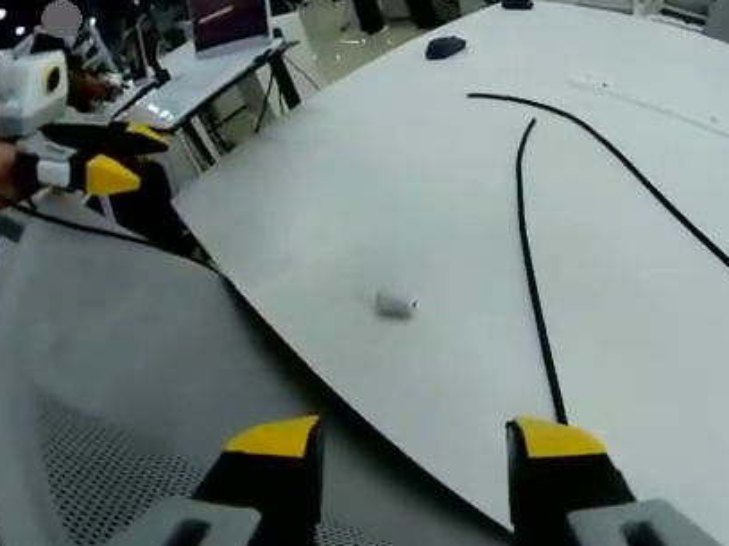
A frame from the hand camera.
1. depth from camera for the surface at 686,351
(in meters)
0.212 meters
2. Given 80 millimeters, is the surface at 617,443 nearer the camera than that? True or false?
false
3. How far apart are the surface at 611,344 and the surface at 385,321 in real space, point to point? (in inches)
7.5 inches
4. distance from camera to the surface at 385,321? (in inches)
13.0 inches
